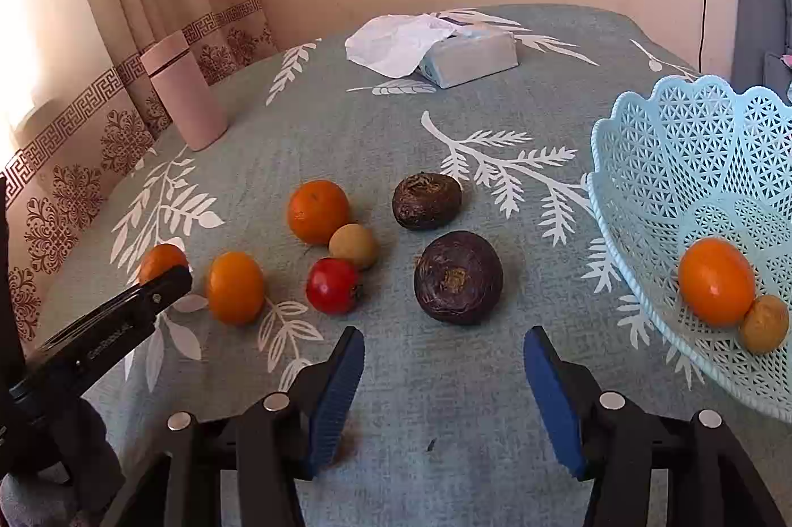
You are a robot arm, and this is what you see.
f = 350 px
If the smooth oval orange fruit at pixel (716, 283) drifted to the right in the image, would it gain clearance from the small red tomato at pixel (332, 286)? yes
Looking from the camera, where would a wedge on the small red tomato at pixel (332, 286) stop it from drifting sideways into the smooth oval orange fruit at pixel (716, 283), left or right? right
